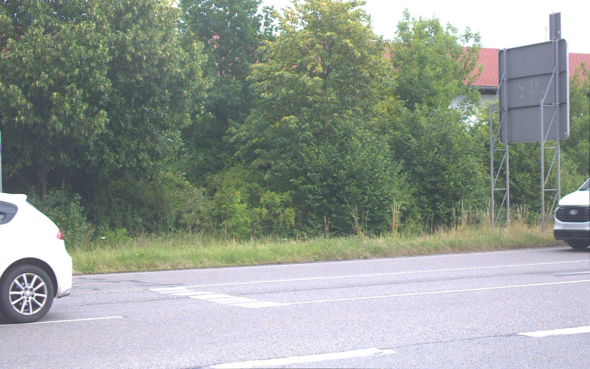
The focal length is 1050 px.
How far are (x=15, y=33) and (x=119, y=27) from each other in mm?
2636

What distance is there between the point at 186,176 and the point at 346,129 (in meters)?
5.28

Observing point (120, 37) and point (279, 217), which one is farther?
point (279, 217)

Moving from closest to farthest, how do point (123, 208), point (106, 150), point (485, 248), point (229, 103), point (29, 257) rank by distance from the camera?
point (29, 257) < point (485, 248) < point (106, 150) < point (123, 208) < point (229, 103)

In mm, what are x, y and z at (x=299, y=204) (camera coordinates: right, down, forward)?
(174, 677, 29634)

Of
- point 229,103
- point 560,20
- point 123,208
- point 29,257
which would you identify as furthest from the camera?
point 229,103

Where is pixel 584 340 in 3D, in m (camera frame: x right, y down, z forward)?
(2.54, 1.38, 9.17)

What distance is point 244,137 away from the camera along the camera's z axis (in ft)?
103

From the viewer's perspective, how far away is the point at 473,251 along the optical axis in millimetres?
22346

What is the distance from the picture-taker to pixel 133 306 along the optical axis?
42.1ft

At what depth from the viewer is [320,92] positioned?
30632 mm

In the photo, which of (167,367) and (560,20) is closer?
(167,367)

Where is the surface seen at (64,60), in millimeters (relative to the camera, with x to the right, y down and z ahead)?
(-5753, -3021, 26551)

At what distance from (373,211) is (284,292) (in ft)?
51.2

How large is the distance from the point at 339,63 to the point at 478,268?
14387mm

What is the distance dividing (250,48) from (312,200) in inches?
363

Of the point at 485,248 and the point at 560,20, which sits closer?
the point at 485,248

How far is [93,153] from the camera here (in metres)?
27.7

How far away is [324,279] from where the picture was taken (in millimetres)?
16365

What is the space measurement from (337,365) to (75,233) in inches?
177

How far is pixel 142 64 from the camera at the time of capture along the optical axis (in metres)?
27.1

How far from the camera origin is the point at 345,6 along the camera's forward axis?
1226 inches

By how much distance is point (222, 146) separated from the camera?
36699 millimetres
